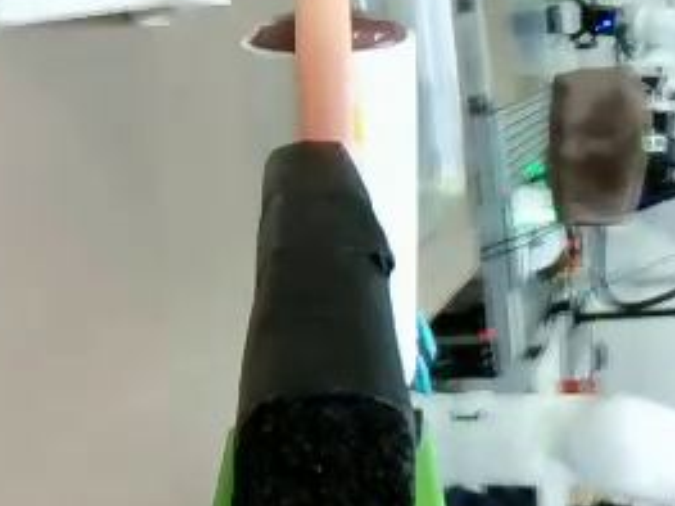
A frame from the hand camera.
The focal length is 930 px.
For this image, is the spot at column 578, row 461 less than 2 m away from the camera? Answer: Yes.
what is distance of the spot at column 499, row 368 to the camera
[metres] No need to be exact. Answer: 2.26
